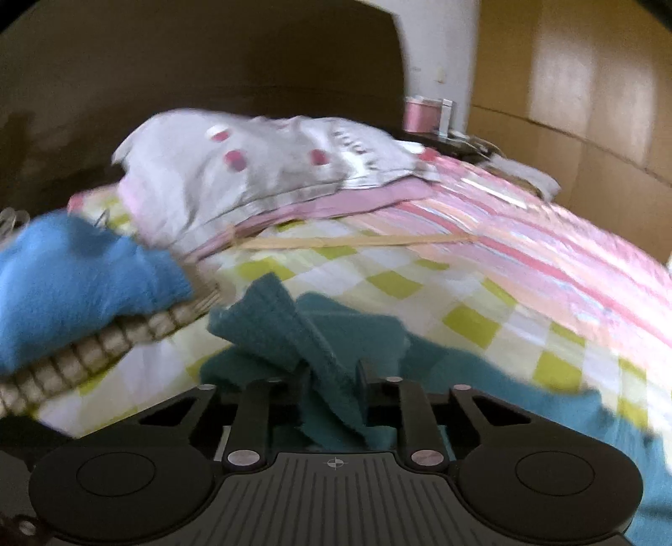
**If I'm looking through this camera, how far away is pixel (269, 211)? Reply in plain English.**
Measured from the camera, pixel (269, 211) is 0.441 m away.

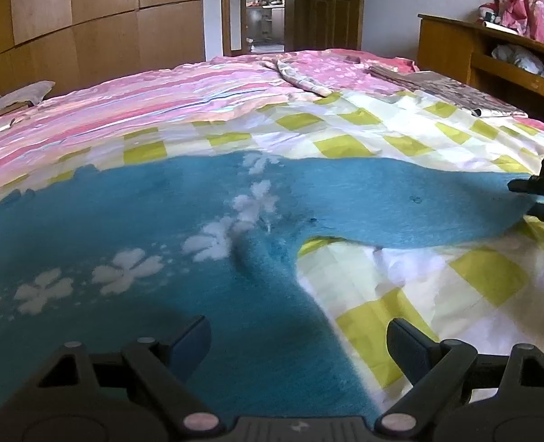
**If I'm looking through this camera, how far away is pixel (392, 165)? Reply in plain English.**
Measured from the camera, pixel (392, 165) is 0.320 m away.

